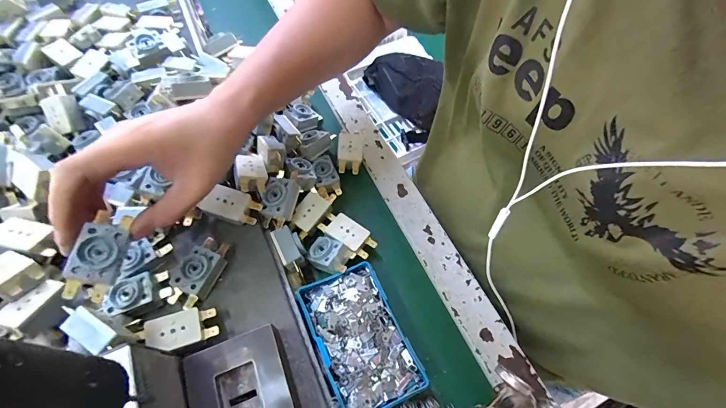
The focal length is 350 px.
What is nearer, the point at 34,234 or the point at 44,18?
the point at 34,234

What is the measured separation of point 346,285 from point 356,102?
248 millimetres

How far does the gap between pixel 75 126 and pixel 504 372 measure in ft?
1.48

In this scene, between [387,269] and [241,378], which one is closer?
[241,378]

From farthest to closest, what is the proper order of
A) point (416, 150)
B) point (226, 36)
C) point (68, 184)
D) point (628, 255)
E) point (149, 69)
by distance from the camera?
point (416, 150)
point (226, 36)
point (149, 69)
point (628, 255)
point (68, 184)

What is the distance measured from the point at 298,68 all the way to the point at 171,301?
8.84 inches

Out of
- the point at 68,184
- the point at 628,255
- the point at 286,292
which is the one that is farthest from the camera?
the point at 286,292

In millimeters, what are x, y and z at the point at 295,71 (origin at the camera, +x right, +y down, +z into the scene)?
(-59, -115, 306)

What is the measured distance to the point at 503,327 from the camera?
1.041 ft

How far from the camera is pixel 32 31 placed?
413 millimetres

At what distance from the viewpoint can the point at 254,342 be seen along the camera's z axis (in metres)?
0.26

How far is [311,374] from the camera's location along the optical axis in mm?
269

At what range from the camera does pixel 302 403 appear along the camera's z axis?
10.27 inches

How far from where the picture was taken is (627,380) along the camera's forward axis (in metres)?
0.26

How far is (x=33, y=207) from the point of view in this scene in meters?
0.29

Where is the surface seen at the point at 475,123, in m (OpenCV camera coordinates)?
(0.107, -0.076, 0.332)

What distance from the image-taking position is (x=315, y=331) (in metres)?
0.30

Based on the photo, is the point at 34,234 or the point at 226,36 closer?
the point at 34,234

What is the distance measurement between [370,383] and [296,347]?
0.07 meters

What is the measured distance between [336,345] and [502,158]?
211 mm

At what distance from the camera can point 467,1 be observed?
0.964 ft

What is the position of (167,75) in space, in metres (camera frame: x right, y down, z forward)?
(-0.214, -0.142, 0.387)

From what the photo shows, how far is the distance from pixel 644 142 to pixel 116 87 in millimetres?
459
